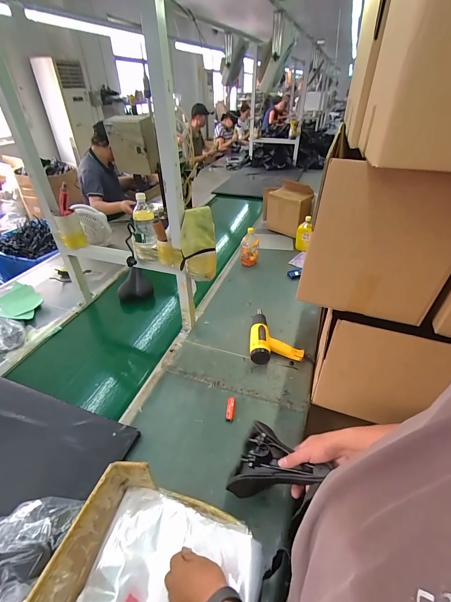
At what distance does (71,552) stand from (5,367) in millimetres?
820

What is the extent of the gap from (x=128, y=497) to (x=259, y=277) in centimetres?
107.8

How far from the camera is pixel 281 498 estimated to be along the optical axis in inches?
26.79

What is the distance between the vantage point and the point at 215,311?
1.207 metres

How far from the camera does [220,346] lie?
107.7 centimetres

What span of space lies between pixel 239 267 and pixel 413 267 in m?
0.950

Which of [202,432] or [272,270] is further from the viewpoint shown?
[272,270]

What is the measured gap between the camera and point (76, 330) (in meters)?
1.390

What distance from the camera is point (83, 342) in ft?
4.607

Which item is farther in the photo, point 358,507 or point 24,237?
point 24,237

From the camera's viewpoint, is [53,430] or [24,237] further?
[24,237]

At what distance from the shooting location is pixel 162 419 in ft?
2.761

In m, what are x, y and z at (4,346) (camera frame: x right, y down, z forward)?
(-0.839, 0.171, 1.059)

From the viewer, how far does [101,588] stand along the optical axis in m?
0.497

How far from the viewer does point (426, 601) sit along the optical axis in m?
0.157

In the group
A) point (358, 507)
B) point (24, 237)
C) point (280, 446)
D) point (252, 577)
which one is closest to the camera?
point (358, 507)

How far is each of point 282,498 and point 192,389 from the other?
0.397 m

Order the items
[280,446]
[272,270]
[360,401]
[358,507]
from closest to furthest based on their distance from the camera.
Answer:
[358,507]
[280,446]
[360,401]
[272,270]

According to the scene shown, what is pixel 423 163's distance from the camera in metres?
0.420

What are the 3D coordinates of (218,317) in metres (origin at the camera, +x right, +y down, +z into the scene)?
(-0.029, 0.071, 1.186)

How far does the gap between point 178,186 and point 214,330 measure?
0.558 metres

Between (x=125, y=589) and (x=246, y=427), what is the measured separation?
424mm

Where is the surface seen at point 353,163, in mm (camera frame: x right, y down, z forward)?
(242, -260, 528)
